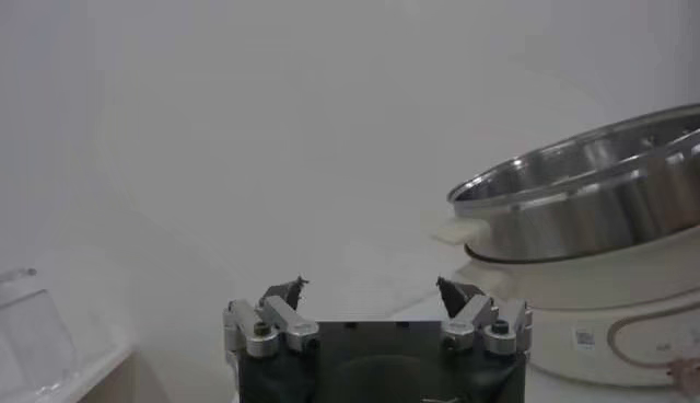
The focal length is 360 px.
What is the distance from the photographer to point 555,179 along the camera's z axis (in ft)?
1.797

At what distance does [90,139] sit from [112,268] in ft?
0.753

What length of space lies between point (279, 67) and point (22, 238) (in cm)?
52.8

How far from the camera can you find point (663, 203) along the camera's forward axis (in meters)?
0.286

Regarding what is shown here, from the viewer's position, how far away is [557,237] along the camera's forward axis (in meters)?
0.327

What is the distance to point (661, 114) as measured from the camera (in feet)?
1.446

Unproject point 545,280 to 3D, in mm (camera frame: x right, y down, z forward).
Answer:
(186, 75, 344)

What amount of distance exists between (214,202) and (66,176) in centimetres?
24.3

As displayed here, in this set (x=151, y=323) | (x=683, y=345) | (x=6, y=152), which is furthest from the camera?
(x=151, y=323)

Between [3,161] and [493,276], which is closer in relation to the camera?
[493,276]

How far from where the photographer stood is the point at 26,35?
565 mm

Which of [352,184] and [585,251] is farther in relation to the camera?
[352,184]

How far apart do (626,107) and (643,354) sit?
0.651 metres

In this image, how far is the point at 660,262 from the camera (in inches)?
11.63

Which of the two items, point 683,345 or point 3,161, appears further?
point 3,161

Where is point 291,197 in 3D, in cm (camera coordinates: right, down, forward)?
(-11.5, -1.0, 68.9)

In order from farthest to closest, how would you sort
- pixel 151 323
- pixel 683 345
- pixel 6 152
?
pixel 151 323
pixel 6 152
pixel 683 345

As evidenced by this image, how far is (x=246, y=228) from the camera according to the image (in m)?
0.685

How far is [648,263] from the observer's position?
0.980 ft

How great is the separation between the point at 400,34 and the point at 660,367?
62.7cm

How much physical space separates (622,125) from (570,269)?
285 millimetres

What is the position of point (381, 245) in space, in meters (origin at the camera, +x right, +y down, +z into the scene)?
(0.059, 0.087, 0.731)

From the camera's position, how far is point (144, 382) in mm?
702
